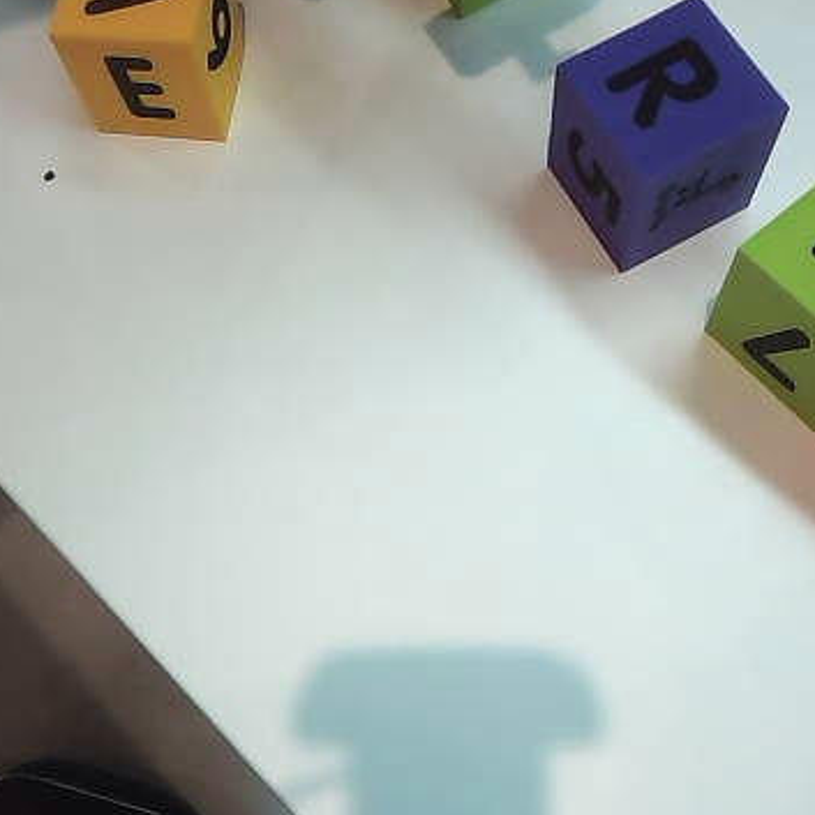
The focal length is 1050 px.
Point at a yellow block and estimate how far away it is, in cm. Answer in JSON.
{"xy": [151, 56], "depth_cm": 35.8}
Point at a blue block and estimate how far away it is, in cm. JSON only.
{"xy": [668, 116], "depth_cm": 31.8}
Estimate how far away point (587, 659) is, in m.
0.33
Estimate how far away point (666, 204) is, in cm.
33.2
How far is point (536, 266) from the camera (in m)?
0.37
